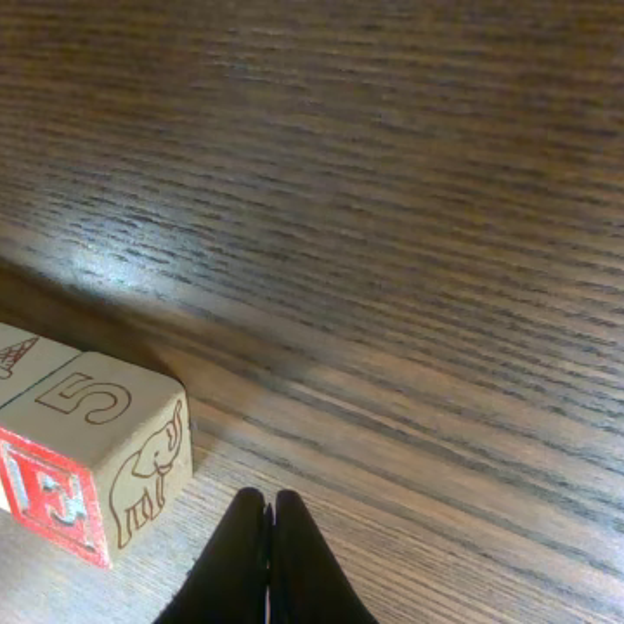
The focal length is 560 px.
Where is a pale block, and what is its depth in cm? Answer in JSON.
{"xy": [91, 434], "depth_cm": 11.3}
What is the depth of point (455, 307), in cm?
8.9
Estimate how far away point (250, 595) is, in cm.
6.2
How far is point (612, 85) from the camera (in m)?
0.067
